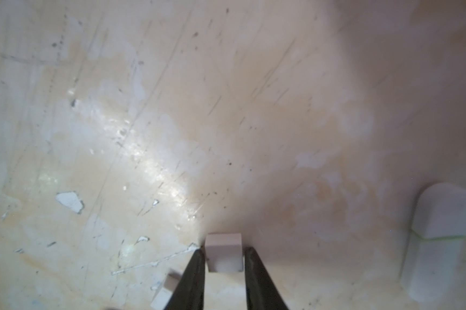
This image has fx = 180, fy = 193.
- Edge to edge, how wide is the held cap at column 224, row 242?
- Maybe 1.9 cm.
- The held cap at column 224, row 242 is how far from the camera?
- I'd estimate 8.8 cm.
